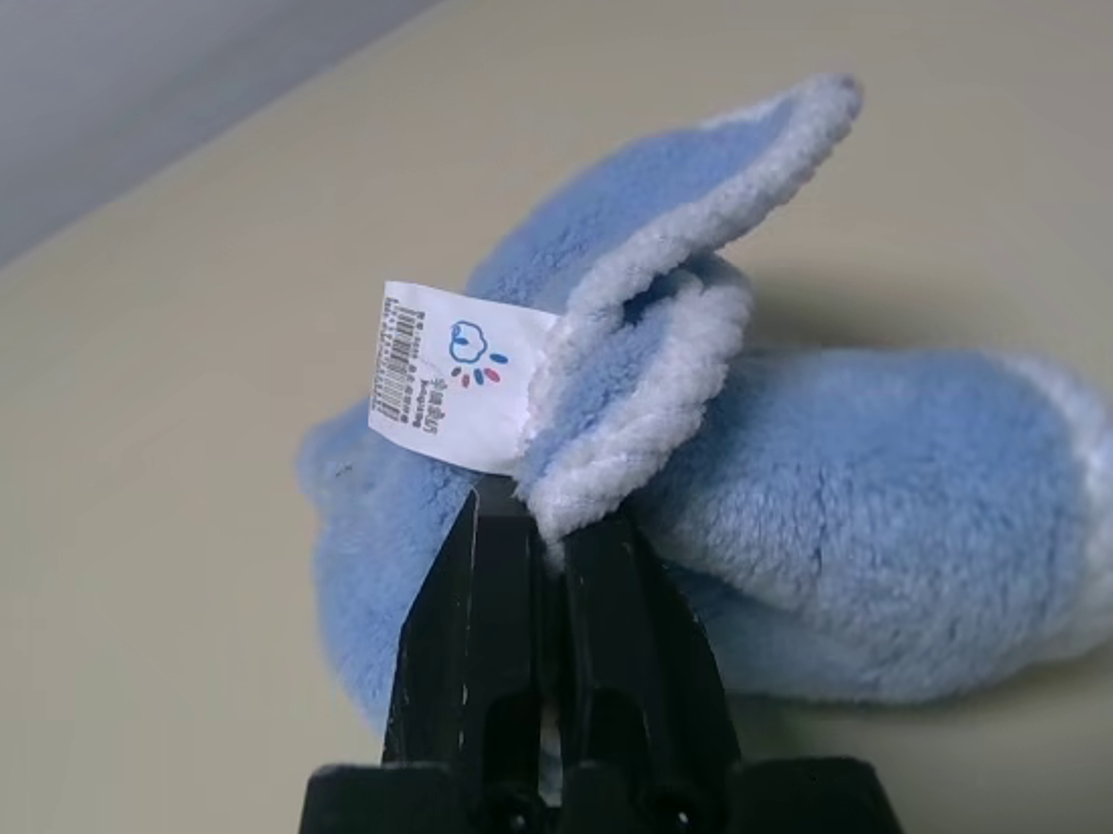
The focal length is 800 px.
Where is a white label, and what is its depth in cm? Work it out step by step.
Position in the image: (448, 371)
Endpoints: (438, 460), (472, 297)
Size in the image = sqrt((472 - 438)^2 + (460 - 297)^2) = 167 px
Real size ≈ 2.7 cm
Depth = focal length * real size / size in the image = 800 * 2.7 / 167 = 12.9 cm
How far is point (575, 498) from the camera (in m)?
0.102
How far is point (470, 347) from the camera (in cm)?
13.0
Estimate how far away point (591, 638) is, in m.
0.083
